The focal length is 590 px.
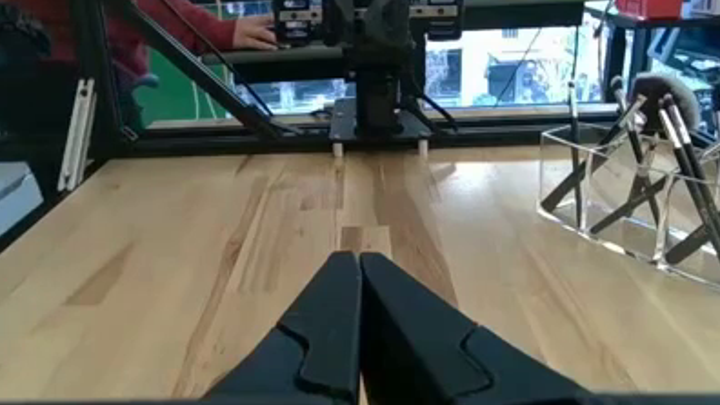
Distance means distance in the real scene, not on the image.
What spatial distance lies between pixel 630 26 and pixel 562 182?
1.97 meters

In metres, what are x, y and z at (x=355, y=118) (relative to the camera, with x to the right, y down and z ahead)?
(-0.007, -0.109, 0.769)

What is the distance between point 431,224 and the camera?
55.9 centimetres

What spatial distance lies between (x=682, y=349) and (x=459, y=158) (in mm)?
377

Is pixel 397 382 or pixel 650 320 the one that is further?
pixel 650 320

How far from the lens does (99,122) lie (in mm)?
721

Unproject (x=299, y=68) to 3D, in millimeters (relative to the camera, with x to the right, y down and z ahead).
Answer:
(-113, -247, 1071)

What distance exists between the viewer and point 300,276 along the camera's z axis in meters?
0.47

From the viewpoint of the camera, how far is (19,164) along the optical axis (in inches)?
29.68

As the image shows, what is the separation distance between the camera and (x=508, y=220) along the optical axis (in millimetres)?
560

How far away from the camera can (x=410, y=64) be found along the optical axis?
72.6cm

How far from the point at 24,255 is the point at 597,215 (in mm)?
507

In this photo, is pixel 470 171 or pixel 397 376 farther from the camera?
pixel 470 171

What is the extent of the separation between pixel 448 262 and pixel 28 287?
1.115 ft

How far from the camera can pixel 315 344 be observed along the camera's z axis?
71 mm

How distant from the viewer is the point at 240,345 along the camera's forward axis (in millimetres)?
391

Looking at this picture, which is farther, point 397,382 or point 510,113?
point 510,113

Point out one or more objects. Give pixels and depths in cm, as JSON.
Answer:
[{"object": "makeup brushes", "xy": [677, 144], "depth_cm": 47.9}]
